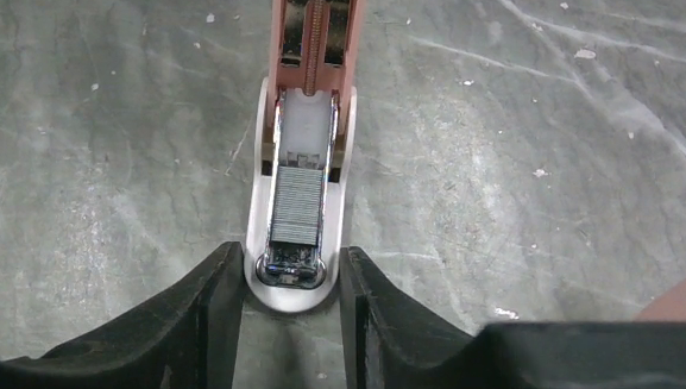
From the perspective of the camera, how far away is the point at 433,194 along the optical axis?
16.5 centimetres

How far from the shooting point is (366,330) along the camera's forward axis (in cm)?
9.4

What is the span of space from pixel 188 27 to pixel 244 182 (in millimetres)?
58

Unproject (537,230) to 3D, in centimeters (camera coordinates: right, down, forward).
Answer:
(6.1, 1.1, 16.6)

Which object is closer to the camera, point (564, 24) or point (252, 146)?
point (252, 146)

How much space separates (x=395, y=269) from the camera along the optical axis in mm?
158

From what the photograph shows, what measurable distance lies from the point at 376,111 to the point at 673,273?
0.349 ft

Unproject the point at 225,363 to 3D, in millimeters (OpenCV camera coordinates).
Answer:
(-29, 41, 125)

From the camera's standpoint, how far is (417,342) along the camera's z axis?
0.078 m

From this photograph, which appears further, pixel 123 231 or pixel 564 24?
pixel 564 24

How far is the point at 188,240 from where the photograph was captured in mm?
153

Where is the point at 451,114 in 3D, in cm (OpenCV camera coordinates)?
(3.5, -2.6, 17.3)

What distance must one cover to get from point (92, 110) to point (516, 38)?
14.5cm

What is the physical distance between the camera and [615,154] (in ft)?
0.577

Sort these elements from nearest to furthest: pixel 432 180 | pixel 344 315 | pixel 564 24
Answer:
pixel 344 315 → pixel 432 180 → pixel 564 24

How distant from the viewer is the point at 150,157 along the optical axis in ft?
0.519

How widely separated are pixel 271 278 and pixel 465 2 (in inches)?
4.68

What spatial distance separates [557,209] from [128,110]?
5.54 inches

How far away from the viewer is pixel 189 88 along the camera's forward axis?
0.543 feet

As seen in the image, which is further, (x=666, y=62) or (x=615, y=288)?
(x=666, y=62)

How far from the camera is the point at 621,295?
163 mm

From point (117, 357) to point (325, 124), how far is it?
0.292ft

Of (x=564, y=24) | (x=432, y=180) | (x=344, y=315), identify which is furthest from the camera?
(x=564, y=24)
